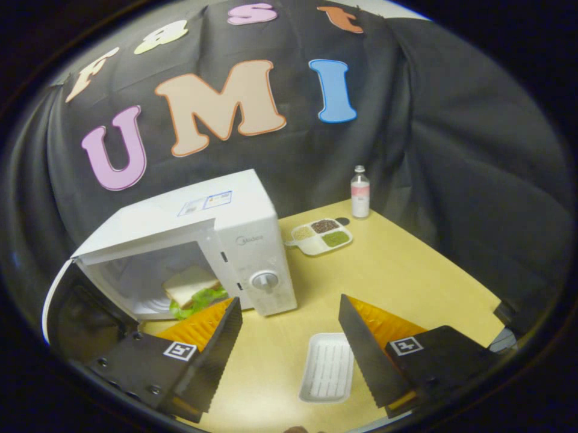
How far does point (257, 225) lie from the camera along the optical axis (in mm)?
234

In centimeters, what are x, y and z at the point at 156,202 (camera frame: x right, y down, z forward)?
(-30.4, -4.0, 36.7)

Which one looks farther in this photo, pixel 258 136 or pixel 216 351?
pixel 258 136

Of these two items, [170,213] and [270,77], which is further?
[270,77]

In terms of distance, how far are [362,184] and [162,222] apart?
0.532m

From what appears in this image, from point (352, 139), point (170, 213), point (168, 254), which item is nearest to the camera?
point (170, 213)

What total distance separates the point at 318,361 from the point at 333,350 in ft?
0.112

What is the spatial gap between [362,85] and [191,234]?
793mm

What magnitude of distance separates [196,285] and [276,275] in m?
0.177

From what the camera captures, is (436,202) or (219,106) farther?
(436,202)

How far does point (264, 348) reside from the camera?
26.2cm

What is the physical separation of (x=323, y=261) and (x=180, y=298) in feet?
1.120

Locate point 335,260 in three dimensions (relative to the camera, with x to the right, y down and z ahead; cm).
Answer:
(11.7, 12.4, 45.9)

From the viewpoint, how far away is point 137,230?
0.245 m

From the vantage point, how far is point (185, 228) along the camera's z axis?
0.236 m

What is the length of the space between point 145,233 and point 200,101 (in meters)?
0.457

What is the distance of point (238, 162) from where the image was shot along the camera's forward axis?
1.832 feet

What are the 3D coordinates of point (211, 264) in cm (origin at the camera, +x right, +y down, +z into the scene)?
(-12.3, 8.6, 27.7)

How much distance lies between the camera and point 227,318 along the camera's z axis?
0.340 feet

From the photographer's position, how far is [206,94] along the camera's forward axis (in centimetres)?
41.7

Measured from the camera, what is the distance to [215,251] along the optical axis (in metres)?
0.264

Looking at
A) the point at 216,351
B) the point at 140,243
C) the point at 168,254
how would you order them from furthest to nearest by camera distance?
the point at 168,254 → the point at 140,243 → the point at 216,351

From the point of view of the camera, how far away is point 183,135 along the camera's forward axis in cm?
45.9
